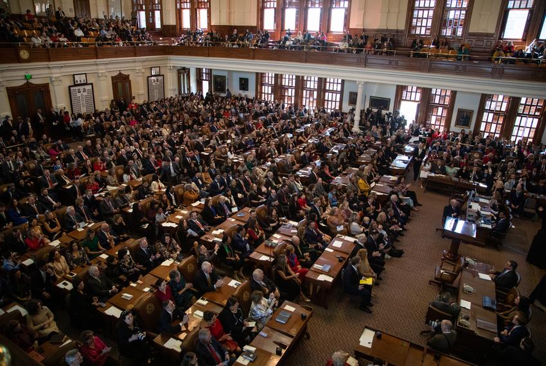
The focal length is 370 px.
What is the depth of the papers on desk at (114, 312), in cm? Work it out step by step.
Edges: (104, 310), (119, 317)
True size ≈ 29.9 cm
Size in pixels = √((119 - 104)² + (317 - 310)²) = 17 px
Depth = focal length × true size / size in pixels = 370 × 29.9 / 17 = 650.8 cm
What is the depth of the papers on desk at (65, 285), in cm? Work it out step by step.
Edges: (58, 283), (73, 288)
True size ≈ 30.9 cm
Size in pixels = √((73 - 58)² + (288 - 283)²) = 16 px
Depth = focal length × true size / size in pixels = 370 × 30.9 / 16 = 714.6 cm
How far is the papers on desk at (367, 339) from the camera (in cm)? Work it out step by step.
Edges: (369, 328), (364, 346)
True size ≈ 32.1 cm
Size in pixels = √((369 - 364)² + (346 - 328)²) = 19 px
Depth = focal length × true size / size in pixels = 370 × 32.1 / 19 = 625.1 cm
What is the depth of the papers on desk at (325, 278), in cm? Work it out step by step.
Edges: (317, 276), (332, 280)
True size ≈ 32.8 cm
Size in pixels = √((332 - 317)² + (280 - 276)²) = 16 px
Depth = focal length × true size / size in pixels = 370 × 32.8 / 16 = 758.5 cm
